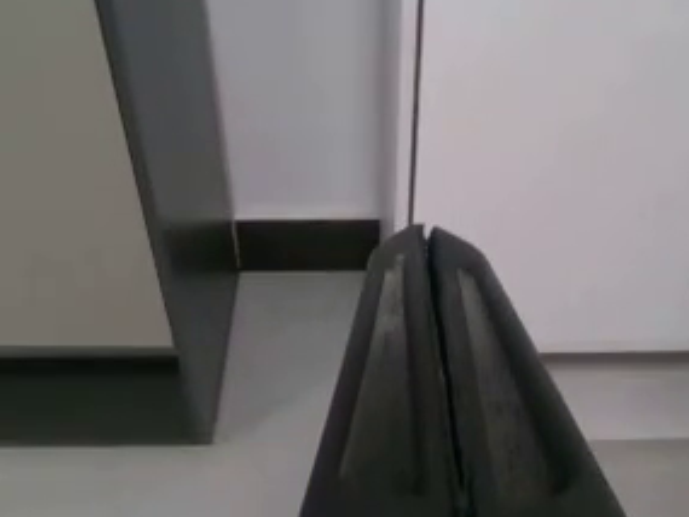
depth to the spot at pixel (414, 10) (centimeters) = 44.7
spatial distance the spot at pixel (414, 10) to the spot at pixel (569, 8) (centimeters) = 8.6
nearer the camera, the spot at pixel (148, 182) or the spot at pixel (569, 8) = spot at pixel (569, 8)
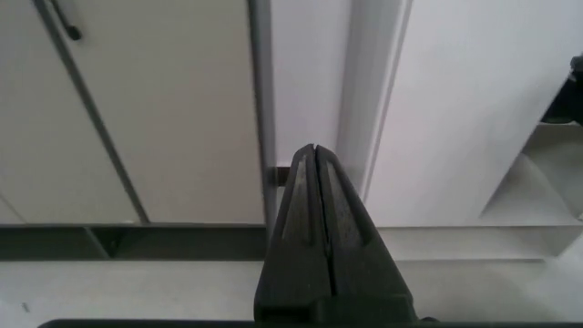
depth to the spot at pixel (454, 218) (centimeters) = 56.8
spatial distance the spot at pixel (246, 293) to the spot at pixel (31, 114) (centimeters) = 47.4
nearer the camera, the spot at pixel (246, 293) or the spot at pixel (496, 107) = spot at pixel (496, 107)
